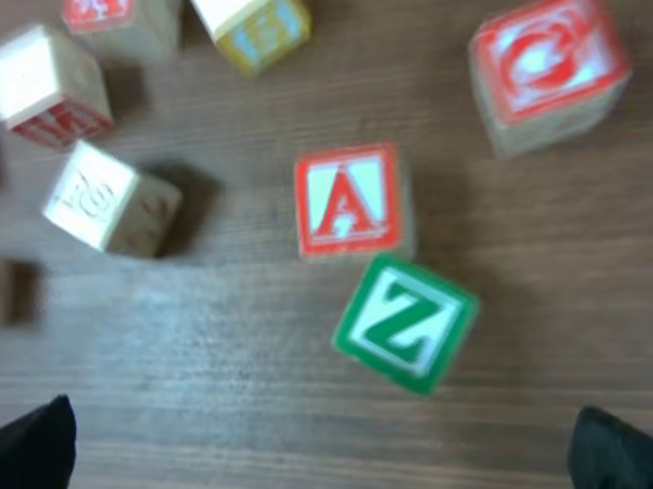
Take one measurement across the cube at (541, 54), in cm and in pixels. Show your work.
Physical span ~ 4.1 cm
Opposite edges: (523, 8), (574, 135)
Span in the image = sqrt((574 - 523)**2 + (135 - 8)**2) = 137 px
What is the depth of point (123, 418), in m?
0.198
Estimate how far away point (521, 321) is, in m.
0.162
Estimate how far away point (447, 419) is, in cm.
16.4
